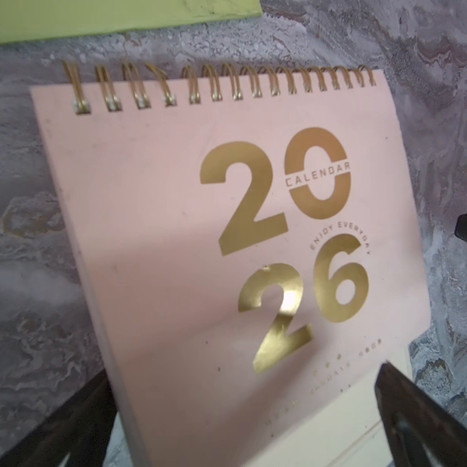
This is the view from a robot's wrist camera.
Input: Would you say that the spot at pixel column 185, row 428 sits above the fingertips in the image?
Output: no
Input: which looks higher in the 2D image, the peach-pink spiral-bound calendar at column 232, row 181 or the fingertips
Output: the peach-pink spiral-bound calendar at column 232, row 181
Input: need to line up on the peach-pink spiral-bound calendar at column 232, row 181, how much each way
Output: left 6mm / up 60mm
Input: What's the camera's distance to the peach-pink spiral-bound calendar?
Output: approximately 93mm
